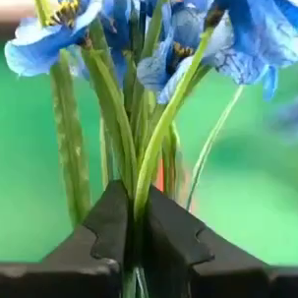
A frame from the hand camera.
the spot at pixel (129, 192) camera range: 3.8 inches
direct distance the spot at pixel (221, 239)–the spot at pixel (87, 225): 1.2 inches
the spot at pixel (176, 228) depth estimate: 2.9 inches
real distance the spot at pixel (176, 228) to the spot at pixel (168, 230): 0.1 inches
